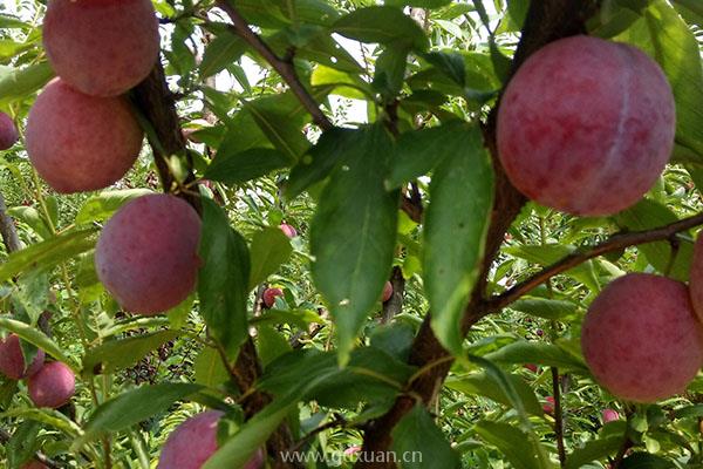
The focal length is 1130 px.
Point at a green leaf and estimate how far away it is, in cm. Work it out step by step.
Pixel: (355, 235)
Edge pixels: (341, 361), (367, 129)
Size in the image = sqrt((367 - 341)**2 + (361 - 129)**2) = 233 px
Actual size ~ 7.5 cm
Depth = focal length * actual size / size in the image = 1130 * 7.5 / 233 = 36.4 cm
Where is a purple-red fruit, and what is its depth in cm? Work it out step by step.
Pixel: (587, 126)
Edge pixels: (521, 191), (655, 62)
Size in the image = sqrt((655 - 521)**2 + (191 - 62)**2) = 186 px
Actual size ~ 5.8 cm
Depth = focal length * actual size / size in the image = 1130 * 5.8 / 186 = 35.2 cm
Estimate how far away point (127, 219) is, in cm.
46.3
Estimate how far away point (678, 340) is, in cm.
42.9
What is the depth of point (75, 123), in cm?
46.8
